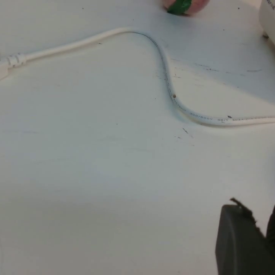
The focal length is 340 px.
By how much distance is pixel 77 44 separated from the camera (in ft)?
1.180

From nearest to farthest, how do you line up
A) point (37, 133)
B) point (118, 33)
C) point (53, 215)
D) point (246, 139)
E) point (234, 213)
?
1. point (234, 213)
2. point (53, 215)
3. point (37, 133)
4. point (246, 139)
5. point (118, 33)

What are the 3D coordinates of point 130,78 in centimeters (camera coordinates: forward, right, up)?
(34.8, -0.7, 6.0)

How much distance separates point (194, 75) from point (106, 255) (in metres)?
0.242

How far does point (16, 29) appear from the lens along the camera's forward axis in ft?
1.142

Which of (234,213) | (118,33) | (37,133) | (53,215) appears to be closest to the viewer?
(234,213)

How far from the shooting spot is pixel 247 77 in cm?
42.0

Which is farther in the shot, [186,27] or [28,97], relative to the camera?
[186,27]

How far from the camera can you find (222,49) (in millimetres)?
457

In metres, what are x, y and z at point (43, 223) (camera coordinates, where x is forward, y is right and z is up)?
(0.209, -0.057, -0.053)

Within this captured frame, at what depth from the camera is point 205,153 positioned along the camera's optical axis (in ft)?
0.991

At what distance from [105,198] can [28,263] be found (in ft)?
0.218

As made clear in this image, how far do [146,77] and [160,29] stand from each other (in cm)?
11.8

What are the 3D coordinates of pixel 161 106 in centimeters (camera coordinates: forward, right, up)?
(33.0, 2.2, 2.9)

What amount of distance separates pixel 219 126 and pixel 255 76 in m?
0.130

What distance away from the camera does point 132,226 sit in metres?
0.228

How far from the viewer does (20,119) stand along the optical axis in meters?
0.262

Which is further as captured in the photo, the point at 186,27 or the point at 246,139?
the point at 186,27

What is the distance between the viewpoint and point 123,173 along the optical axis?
257mm

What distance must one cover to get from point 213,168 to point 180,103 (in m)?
0.076

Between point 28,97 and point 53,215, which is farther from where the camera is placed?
point 28,97

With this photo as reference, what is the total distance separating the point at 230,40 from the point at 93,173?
330 mm

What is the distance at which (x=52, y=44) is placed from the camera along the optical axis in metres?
0.351
